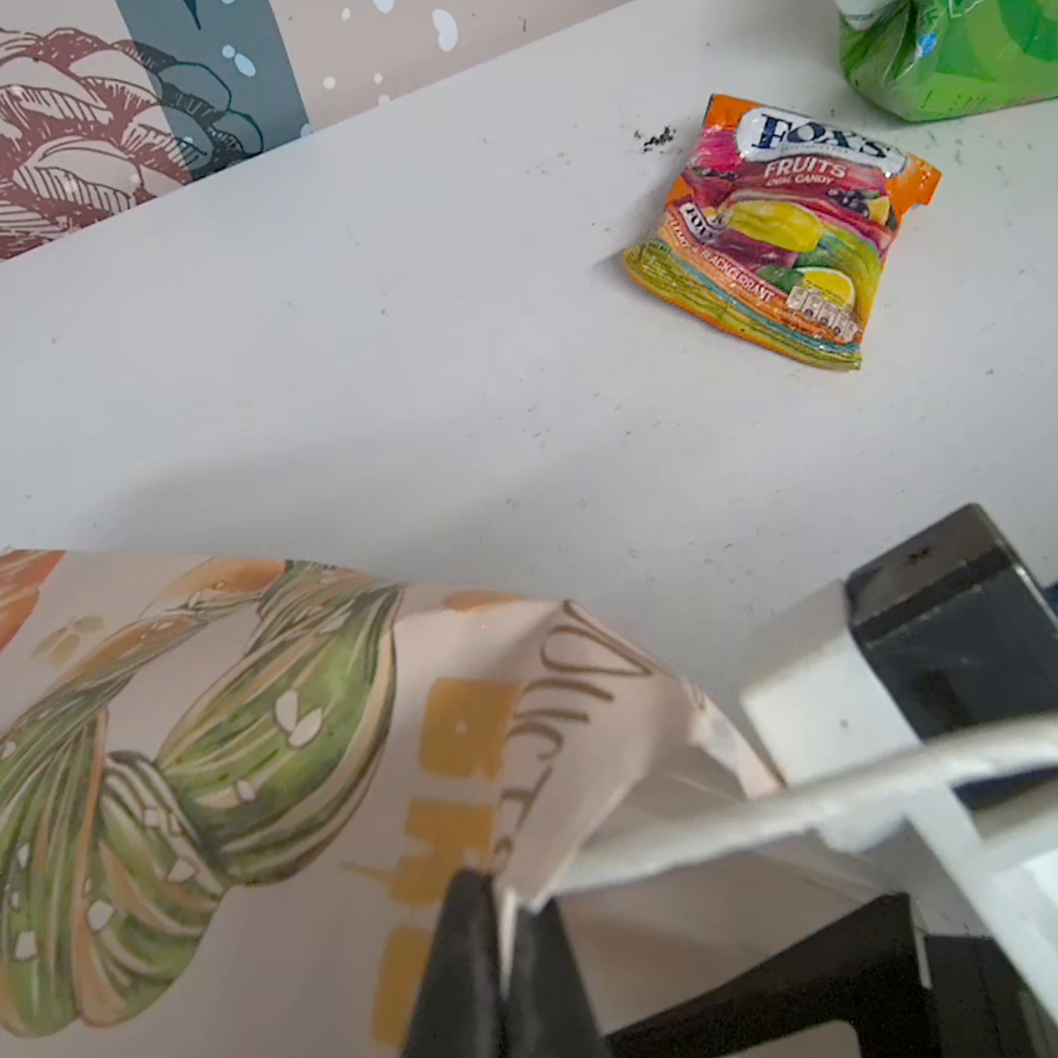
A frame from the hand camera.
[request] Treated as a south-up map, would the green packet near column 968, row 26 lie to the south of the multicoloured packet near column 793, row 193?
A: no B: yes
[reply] B
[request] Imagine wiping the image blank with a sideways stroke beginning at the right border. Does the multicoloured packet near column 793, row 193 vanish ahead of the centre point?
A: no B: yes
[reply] B
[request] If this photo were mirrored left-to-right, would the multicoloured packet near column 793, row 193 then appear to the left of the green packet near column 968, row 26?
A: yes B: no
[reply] B
